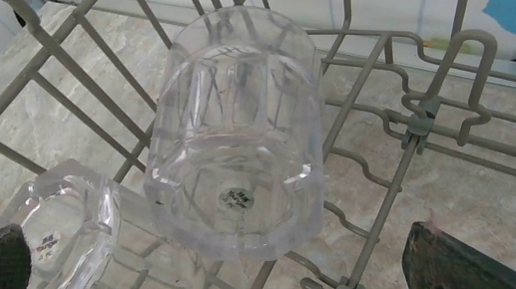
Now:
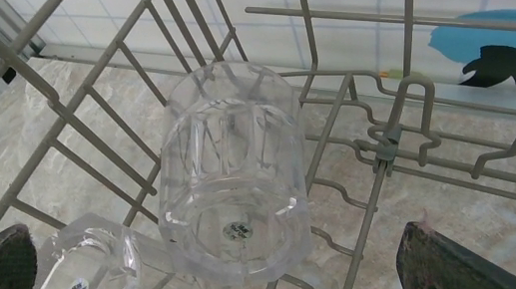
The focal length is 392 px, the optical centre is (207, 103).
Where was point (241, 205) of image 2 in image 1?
[243, 169]
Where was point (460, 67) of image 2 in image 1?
out of view
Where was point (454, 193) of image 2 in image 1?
[493, 181]
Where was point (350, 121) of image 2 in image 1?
[380, 91]
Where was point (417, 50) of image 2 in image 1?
[469, 15]
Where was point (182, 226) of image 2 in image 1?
[171, 187]
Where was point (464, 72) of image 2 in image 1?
out of view
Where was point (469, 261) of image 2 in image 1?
on the gripper
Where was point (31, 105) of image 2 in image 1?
hidden
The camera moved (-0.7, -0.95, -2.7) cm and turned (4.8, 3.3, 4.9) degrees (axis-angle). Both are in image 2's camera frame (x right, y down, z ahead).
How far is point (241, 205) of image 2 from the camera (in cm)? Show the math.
In image 1: (243, 169)
Lens distortion: small
With the camera's turn undone = (243, 169) rotated by (-4.8, -3.3, -4.9) degrees = (228, 201)
Parallax in x = 228 - 241 = -13 px
Pixels from centre = 228 - 207 = 21 px
Depth = (focal length × move right - pixels from centre × move ahead) / parallax = (392 × (-0.7) - 21 × (-2.7)) / (-13) = (-274.4 - (-56.7)) / (-13) = -217.7 / (-13) = 16.7 cm
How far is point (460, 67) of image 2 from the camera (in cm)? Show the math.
In image 1: out of view, so can't triangulate
Depth by eye ≈ 30.5 cm
